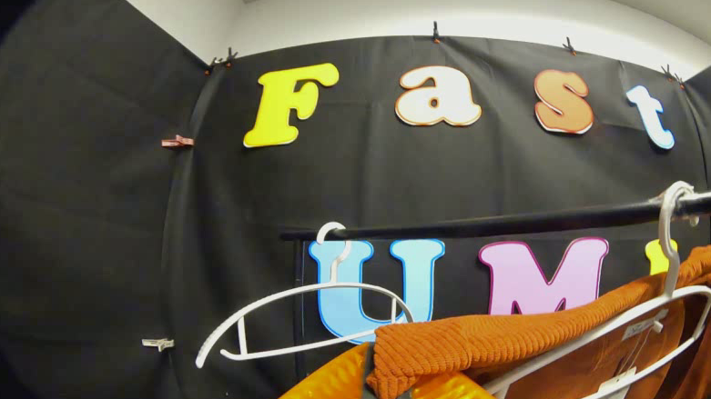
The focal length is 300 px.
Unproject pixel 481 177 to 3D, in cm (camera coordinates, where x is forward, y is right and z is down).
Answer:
(67.2, 31.0, -6.4)

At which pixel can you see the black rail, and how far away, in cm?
(533,222), 19.2 cm

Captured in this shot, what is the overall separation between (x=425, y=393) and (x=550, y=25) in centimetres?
139.7

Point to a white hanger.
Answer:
(628, 346)

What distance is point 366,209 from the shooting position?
71.8 centimetres

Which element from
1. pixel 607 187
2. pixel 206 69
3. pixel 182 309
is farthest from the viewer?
pixel 206 69

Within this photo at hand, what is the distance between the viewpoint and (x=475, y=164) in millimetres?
683

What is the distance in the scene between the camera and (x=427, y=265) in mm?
633

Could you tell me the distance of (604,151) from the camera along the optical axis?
583 millimetres

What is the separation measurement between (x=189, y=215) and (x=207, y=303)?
0.311 metres

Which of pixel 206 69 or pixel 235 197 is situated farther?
pixel 206 69

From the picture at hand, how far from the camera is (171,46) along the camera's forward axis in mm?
812

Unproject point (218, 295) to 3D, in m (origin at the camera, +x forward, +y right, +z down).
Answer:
(0.755, -0.417, 0.317)

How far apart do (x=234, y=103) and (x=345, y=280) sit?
0.776 m

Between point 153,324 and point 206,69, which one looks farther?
point 206,69

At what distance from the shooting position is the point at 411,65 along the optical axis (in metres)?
0.814

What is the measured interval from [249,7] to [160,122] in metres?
1.295

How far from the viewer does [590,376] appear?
0.114 meters

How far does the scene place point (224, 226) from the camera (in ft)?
2.615
